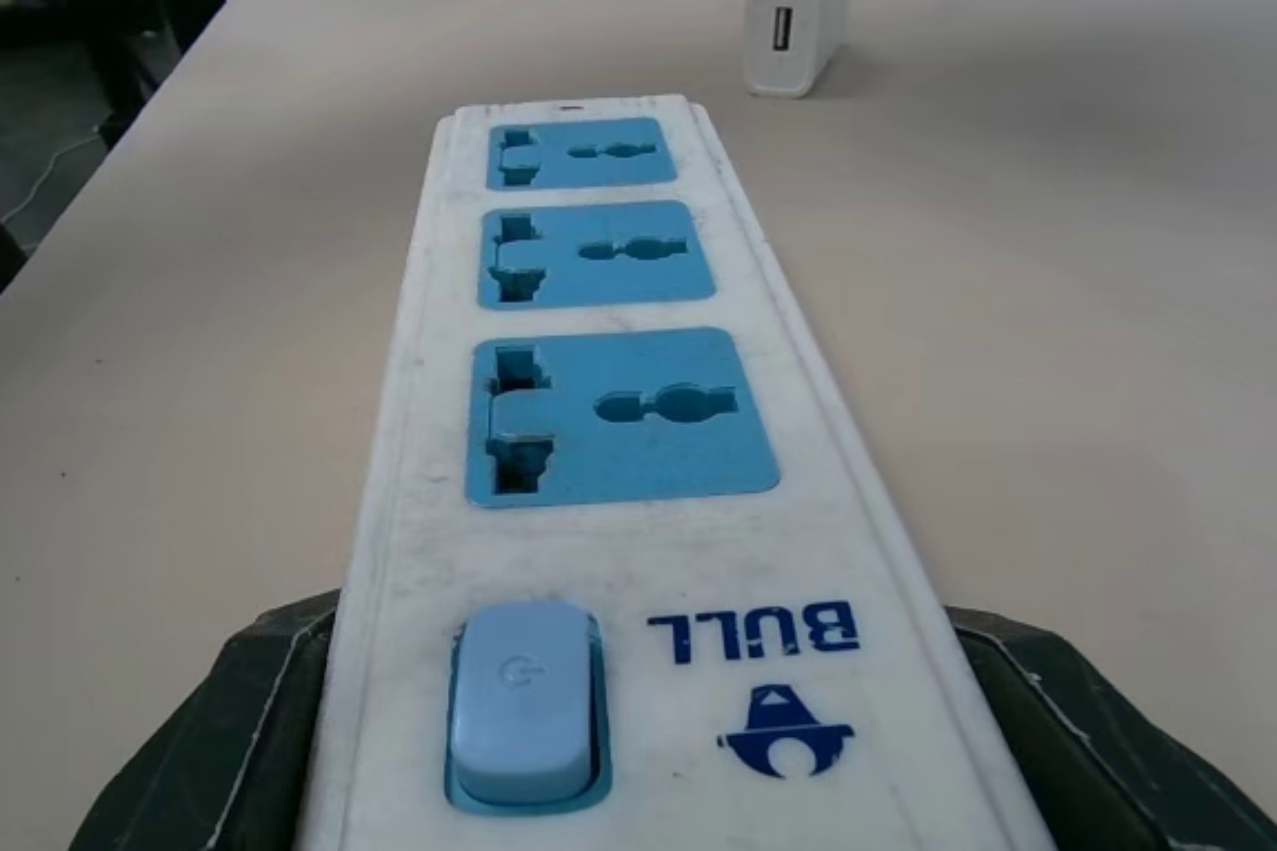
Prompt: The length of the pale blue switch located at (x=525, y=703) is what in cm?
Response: Around 1.6 cm, longest side.

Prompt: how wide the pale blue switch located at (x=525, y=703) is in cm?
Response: My estimate is 1.0 cm.

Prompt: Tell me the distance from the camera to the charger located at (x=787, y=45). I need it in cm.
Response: Close to 26.1 cm.

